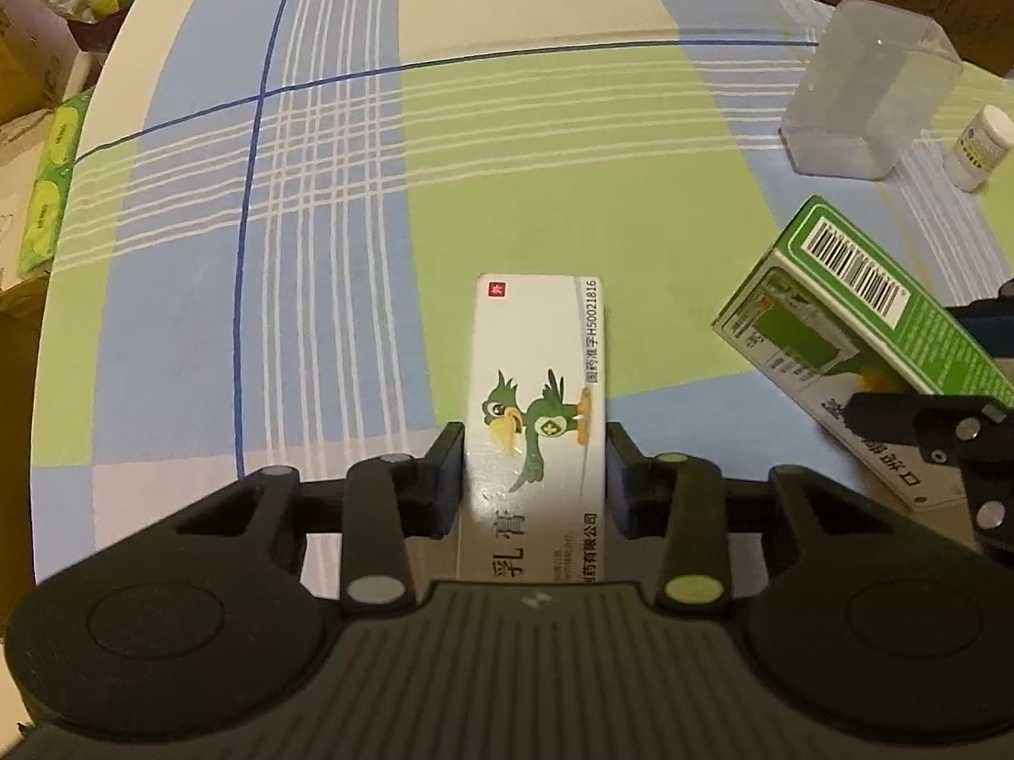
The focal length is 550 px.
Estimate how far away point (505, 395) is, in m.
0.15
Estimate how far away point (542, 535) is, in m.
0.14
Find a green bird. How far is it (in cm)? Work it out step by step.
Pixel: (551, 415)
Edges: (493, 436), (589, 401)
Size in the image = sqrt((589 - 493)**2 + (436 - 401)**2) = 102 px
True size ~ 2.9 cm
Distance = focal length * true size / size in the image = 550 * 2.9 / 102 = 15.6 cm
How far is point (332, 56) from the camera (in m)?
0.25
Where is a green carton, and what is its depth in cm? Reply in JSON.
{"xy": [865, 306], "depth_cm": 13.8}
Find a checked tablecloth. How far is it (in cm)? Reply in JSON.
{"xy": [332, 203], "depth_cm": 21.2}
